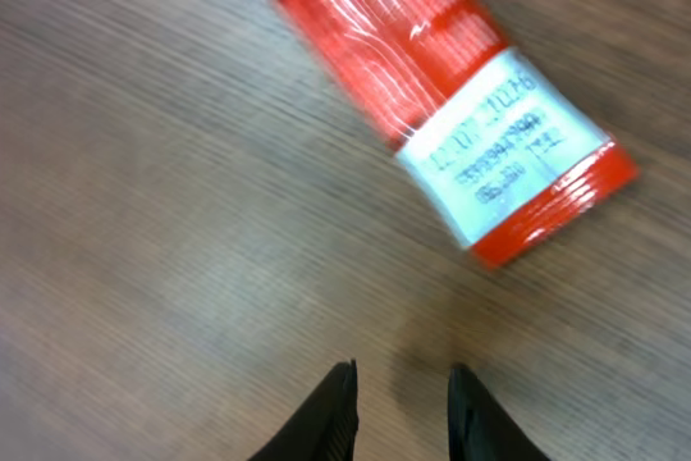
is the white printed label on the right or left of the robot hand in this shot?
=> right
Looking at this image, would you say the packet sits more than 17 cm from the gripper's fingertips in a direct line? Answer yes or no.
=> no
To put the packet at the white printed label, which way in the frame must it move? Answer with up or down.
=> down
